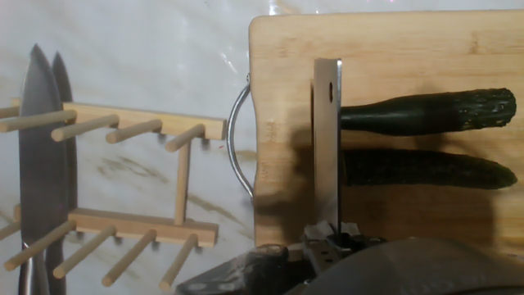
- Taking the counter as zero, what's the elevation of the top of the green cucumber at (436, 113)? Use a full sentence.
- The top of the green cucumber at (436, 113) is 53 mm above the counter.
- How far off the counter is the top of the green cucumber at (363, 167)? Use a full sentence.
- Measured up from the counter, the highest point of the green cucumber at (363, 167) is at 48 mm.
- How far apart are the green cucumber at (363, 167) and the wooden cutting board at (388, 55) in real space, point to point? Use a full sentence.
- The green cucumber at (363, 167) and the wooden cutting board at (388, 55) are 106 mm apart.
